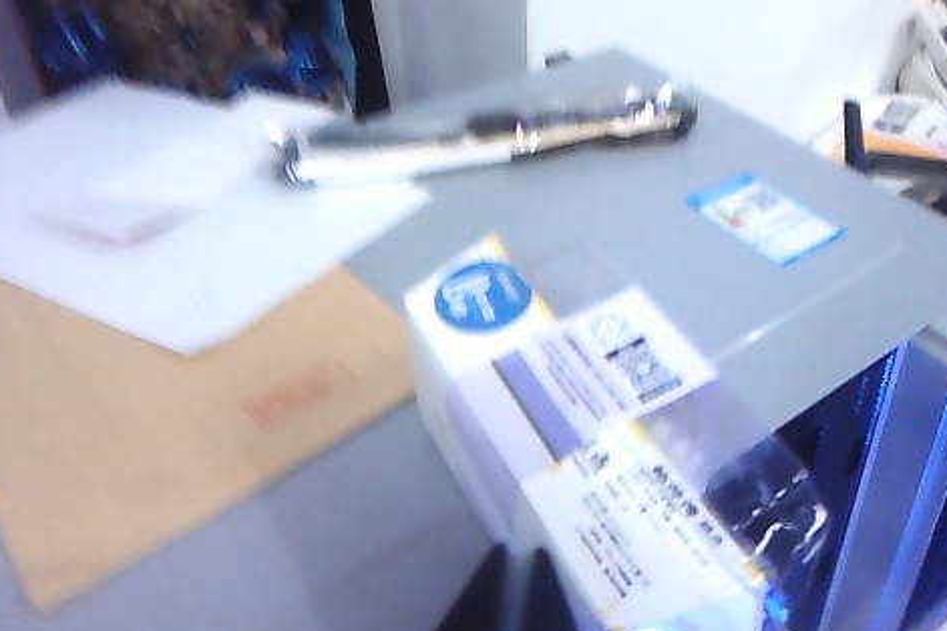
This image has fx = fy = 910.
Input: Tell me the along-axis distance from the gripper's tips to the brown envelope at pixel 169,412. No need to be exact.
Output: About 174 millimetres, forward only.
Input: What's the sideways correction so the jaws line up with the brown envelope at pixel 169,412? No need to be exact.
Output: Estimate: 143 millimetres left.
